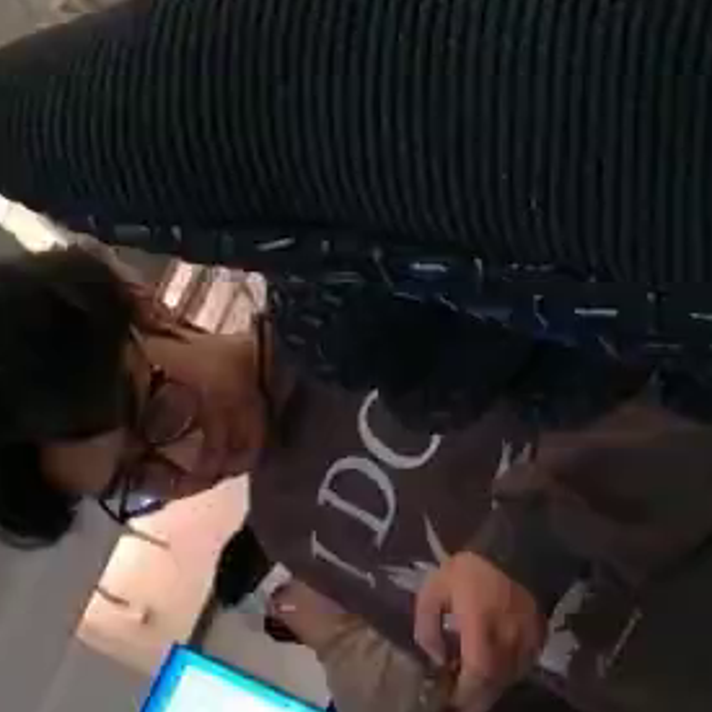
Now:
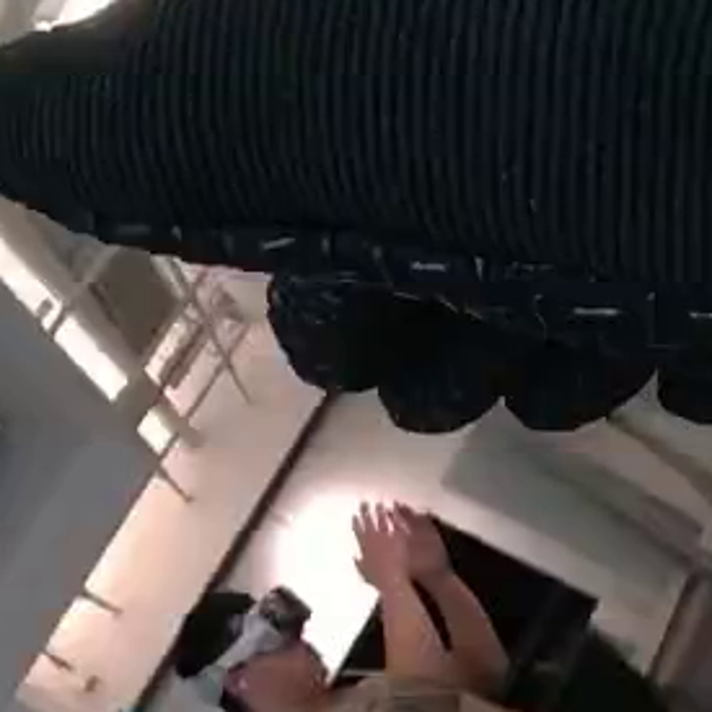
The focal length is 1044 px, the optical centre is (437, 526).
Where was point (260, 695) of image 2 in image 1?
[303, 615]
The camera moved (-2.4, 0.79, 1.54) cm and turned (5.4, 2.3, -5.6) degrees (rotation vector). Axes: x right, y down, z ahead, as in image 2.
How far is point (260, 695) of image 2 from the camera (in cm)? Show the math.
Match in image 1: (303, 615)
Lens distortion: small
Without the rotation = (303, 615) rotated by (-5.4, -2.3, 5.6) degrees = (245, 700)
Parallax in x = 245 − 260 = -15 px
Pixels from centre = 245 − 437 = -192 px
Depth = (focal length × move right − pixels from centre × move ahead) ÷ parallax = (1044 × (-2.4) − (-192) × 1.54) ÷ (-15) = (-2505.6 − (-295.68)) ÷ (-15) = -2209.92 ÷ (-15) = 147.3 cm
